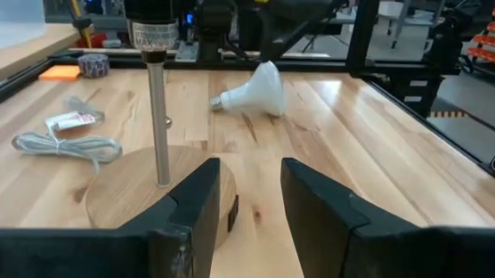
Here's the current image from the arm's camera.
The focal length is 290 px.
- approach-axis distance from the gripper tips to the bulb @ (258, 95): 36.0 cm.
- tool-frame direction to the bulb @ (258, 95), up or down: Down.
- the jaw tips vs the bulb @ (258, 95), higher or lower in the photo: Lower.
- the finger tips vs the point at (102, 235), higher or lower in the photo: Higher.
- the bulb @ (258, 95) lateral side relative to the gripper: Right.
